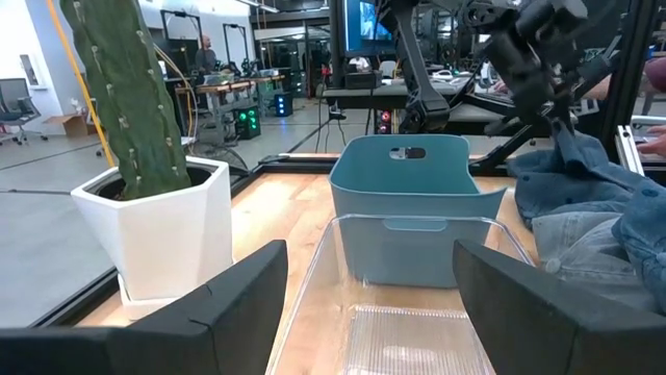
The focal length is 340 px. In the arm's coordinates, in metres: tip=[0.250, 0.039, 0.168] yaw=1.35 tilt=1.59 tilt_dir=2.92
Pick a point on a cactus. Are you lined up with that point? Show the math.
Cactus: pixel (111, 35)
Where the gripper would land, going straight down: below the picture
Offset right in the picture ≈ -0.195 m
Offset up in the picture ≈ 0.209 m
Picture right, in the arm's axes = (cos(yaw), sin(yaw)) = (cos(1.35), sin(1.35)) = (0.219, 0.976)
Picture up, in the arm's axes = (-sin(yaw), cos(yaw)) = (-0.976, 0.219)
Move = offset right × picture right + offset up × picture up = -0.195 × (0.219, 0.976) + 0.209 × (-0.976, 0.219) = (-0.247, -0.145) m
New position = tip + move = (0.250, 0.039) + (-0.247, -0.145) = (0.003, -0.106) m
Distance to move = √((-0.247)² + (-0.145)²) = 0.286 m
Lined up (within 0.02 m)? 0.286 ≥ 0.02, so no
